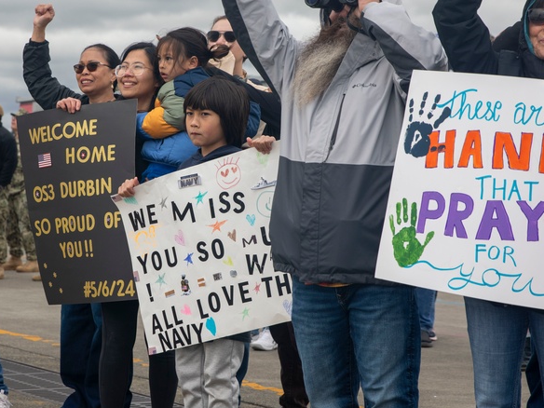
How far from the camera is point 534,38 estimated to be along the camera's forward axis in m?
3.70

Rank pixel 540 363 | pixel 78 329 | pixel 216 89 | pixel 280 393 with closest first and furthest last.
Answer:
pixel 540 363, pixel 216 89, pixel 78 329, pixel 280 393

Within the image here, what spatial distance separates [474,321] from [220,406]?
1337 mm

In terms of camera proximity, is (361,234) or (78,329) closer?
(361,234)

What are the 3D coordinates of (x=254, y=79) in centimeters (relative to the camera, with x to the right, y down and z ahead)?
(-12, -89, 731)

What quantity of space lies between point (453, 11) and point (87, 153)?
2.36 m

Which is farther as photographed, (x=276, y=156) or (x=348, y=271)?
(x=276, y=156)

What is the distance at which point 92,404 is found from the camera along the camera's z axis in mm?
5687

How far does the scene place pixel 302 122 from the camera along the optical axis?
3.88 m

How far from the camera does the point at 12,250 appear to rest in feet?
48.2

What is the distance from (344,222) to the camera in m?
3.67

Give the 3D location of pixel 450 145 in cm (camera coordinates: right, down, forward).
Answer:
(63, -21, 367)

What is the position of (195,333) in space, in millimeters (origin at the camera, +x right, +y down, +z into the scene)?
(-345, 578, 4567)

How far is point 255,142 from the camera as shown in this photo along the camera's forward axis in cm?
455

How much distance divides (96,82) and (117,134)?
0.52 m

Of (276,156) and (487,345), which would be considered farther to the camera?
(276,156)

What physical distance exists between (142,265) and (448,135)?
1790 millimetres

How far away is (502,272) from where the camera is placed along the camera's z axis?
139 inches

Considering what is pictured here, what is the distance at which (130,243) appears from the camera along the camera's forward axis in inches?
191

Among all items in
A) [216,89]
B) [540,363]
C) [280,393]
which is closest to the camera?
[540,363]

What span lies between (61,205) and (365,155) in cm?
228

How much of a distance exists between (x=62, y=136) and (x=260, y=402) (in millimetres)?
2165

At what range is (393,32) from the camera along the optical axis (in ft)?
11.9
